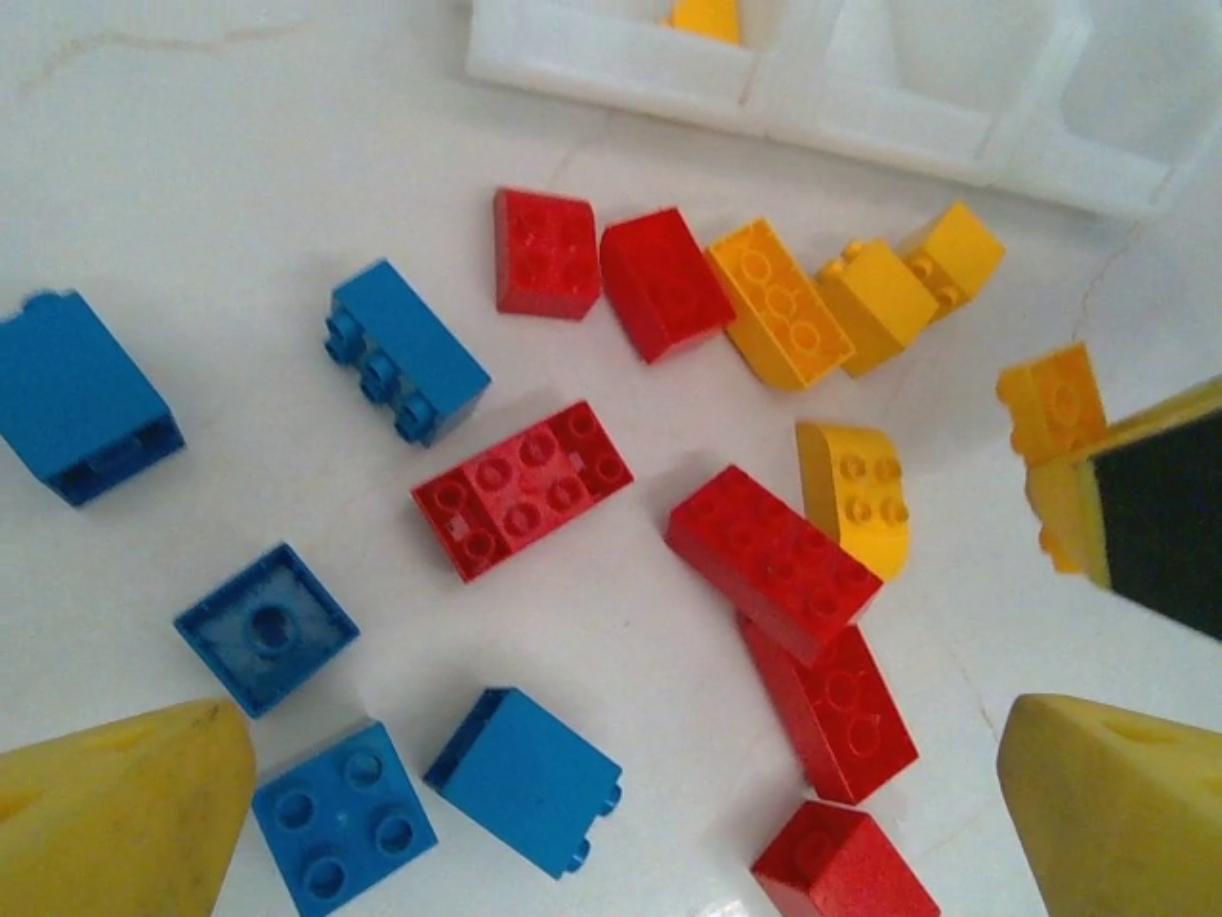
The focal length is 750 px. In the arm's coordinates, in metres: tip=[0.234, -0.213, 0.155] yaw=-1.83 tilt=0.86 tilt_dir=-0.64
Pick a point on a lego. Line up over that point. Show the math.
Lego: pixel (516, 768)
Spot straight below the gripper: (431, 728)
Error right in the image ≈ 0.017 m
Error up in the image ≈ -0.010 m
Image right, in the arm's axes = (cos(yaw), sin(yaw)) = (cos(-1.83), sin(-1.83)) = (-0.256, -0.967)
Image up, in the arm's axes = (-sin(yaw), cos(yaw)) = (0.967, -0.256)
Move = error right * image right + error up * image up = 0.017 * (-0.256, -0.967) + (-0.010) * (0.967, -0.256) = (-0.014, -0.014) m
New position = tip + move = (0.234, -0.213) + (-0.014, -0.014) = (0.220, -0.227) m
Distance to move = sqrt((-0.014)^2 + (-0.014)^2) = 0.01980 m
Lined up already (within 0.02 m)? 0.01980 < 0.02, so yes
